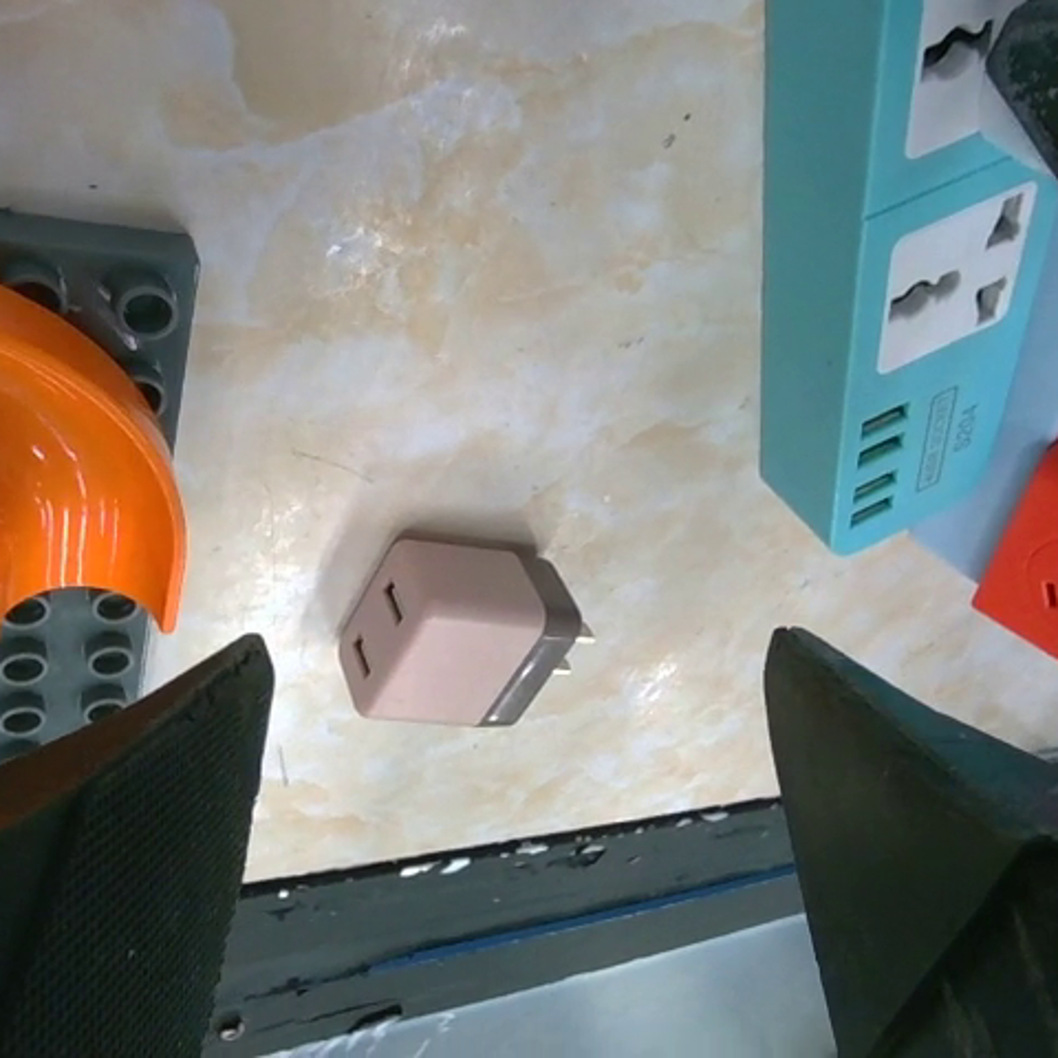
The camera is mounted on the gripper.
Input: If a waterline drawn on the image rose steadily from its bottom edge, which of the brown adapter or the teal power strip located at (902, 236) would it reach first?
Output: the brown adapter
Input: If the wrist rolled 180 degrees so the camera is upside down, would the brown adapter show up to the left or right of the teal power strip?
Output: right
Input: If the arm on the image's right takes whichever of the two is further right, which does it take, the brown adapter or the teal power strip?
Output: the teal power strip
